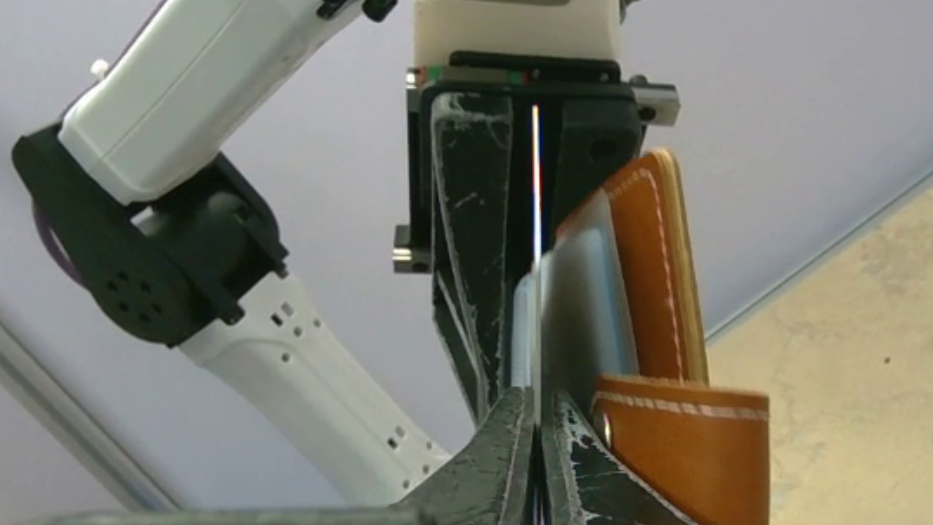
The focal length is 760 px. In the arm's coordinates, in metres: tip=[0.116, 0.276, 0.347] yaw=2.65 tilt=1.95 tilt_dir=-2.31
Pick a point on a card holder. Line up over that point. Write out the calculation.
Card holder: pixel (685, 432)
Spot straight below the gripper: below the image
Gap right in the image: about 0.028 m
Gap up in the image: about -0.041 m, after correcting for the viewing angle (in raw pixels, the point is above the landing spot)
Image right, in the arm's axes = (cos(yaw), sin(yaw)) = (cos(2.65), sin(2.65)) = (-0.882, 0.472)
Image up, in the arm's axes = (-sin(yaw), cos(yaw)) = (-0.472, -0.882)
Move = gap right * image right + gap up * image up = 0.028 * (-0.882, 0.472) + (-0.041) * (-0.472, -0.882) = (-0.005, 0.049) m
New position = tip + move = (0.116, 0.276) + (-0.005, 0.049) = (0.111, 0.325) m
Length of the move = sqrt((-0.005)^2 + 0.049^2) = 0.049 m
Lined up already (within 0.02 m)? 0.049 >= 0.02, so no
